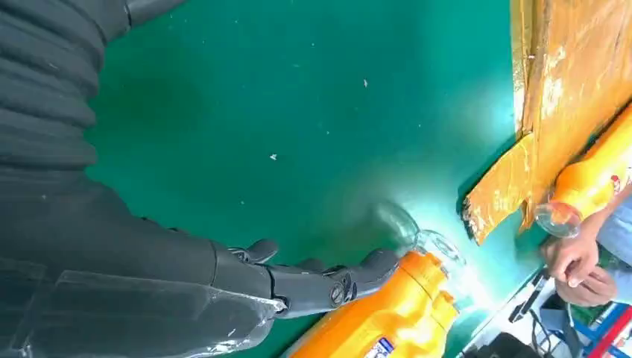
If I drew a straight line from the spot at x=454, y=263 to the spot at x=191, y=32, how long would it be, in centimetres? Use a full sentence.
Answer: The spot at x=454, y=263 and the spot at x=191, y=32 sit about 31.9 cm from each other.
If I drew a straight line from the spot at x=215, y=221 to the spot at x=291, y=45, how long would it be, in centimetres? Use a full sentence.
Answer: The spot at x=215, y=221 and the spot at x=291, y=45 sit about 12.5 cm from each other.
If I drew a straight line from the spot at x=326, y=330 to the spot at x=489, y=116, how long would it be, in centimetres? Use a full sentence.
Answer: The spot at x=326, y=330 and the spot at x=489, y=116 sit about 27.6 cm from each other.
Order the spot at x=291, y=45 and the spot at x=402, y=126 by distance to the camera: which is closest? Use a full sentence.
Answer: Comparing the spot at x=291, y=45 and the spot at x=402, y=126, the smaller distance from the camera belongs to the spot at x=291, y=45.
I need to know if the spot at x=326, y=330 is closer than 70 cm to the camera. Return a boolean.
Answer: true
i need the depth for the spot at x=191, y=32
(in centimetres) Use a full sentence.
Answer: The spot at x=191, y=32 lies at roughly 16.2 cm from the camera.
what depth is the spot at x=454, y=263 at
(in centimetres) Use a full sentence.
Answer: As far as I can tell, the spot at x=454, y=263 is 34.0 cm from the camera.
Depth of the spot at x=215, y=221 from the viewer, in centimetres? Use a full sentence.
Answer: The camera depth at the spot at x=215, y=221 is 21.9 cm.
